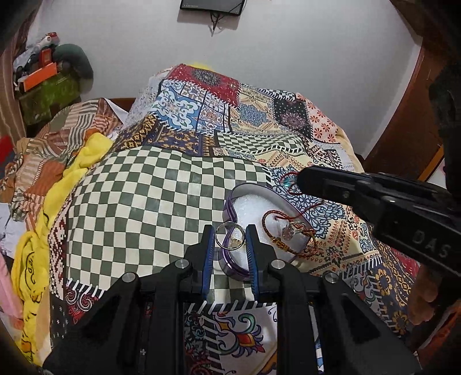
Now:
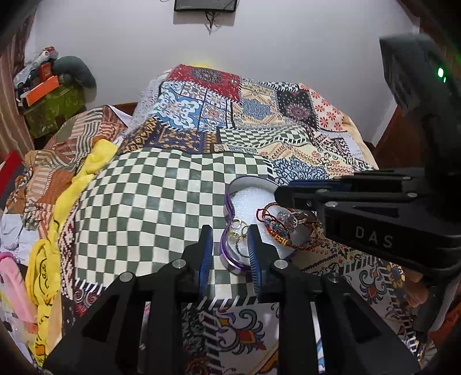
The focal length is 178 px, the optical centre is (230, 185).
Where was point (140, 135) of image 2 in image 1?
[138, 132]
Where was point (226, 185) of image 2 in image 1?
[226, 190]
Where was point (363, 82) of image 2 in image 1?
[358, 95]
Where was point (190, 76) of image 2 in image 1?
[190, 76]
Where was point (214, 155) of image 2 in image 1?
[214, 159]
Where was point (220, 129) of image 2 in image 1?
[218, 132]
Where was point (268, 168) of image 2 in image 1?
[267, 176]
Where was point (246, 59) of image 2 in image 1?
[245, 64]
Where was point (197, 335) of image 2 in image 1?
[198, 339]
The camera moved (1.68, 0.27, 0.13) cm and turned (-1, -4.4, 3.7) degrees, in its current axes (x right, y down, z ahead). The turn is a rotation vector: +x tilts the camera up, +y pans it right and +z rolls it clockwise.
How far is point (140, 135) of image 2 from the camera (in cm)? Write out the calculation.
Match in image 1: (138, 132)
Lens distortion: too large to triangulate
Depth ≈ 26.6 cm
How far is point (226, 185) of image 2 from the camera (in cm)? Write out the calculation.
Match in image 1: (226, 190)
Lens distortion: small
With the camera's turn undone = (226, 190) rotated by (1, 4.4, -3.7) degrees = (240, 187)
Shift in x = 240 − 226 = 14 px
Pixels from centre = 240 − 230 = 10 px
Depth = (focal length × move right − pixels from centre × move ahead) / shift = (178 × 1.68 − 10 × 0.13) / 14 = (299.04 − 1.3) / 14 = 297.74 / 14 = 21.3 cm
